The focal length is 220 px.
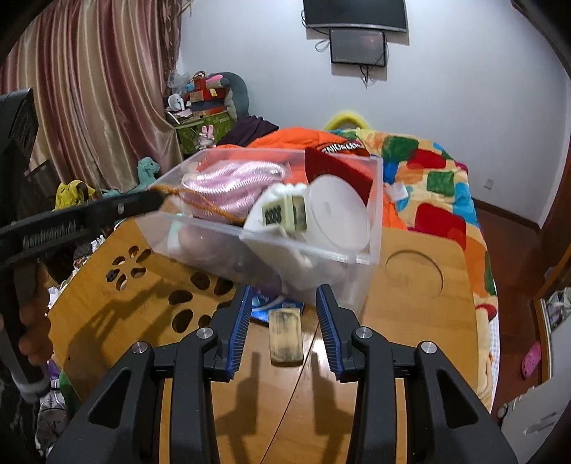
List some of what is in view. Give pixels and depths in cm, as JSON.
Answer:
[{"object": "yellowish worn block", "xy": [286, 337], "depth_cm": 14.6}, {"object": "blue packet", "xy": [270, 305], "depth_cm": 17.7}, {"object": "wooden desk", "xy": [410, 321], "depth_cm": 15.9}]

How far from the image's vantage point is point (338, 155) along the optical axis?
23.6 centimetres

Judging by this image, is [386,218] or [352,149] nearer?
[386,218]

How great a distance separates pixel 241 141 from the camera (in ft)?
3.19

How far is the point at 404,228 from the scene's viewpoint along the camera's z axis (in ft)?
1.29

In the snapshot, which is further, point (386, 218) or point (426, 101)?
point (426, 101)

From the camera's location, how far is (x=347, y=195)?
0.17 metres

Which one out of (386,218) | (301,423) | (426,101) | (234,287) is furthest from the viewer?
(426,101)

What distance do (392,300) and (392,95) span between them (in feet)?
5.47

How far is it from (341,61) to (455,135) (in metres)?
1.02

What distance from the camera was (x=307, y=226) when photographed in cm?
14.7

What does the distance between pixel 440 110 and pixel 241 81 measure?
162.5 cm

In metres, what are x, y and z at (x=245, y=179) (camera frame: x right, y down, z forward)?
(-0.032, -0.052, 0.192)

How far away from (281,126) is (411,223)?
1591 millimetres

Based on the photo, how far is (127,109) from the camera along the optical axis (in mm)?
1274

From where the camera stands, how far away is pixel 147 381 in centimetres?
4.9

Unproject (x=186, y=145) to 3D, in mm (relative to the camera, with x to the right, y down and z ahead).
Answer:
(-839, -809, 1699)

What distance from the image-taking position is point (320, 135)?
0.41 m
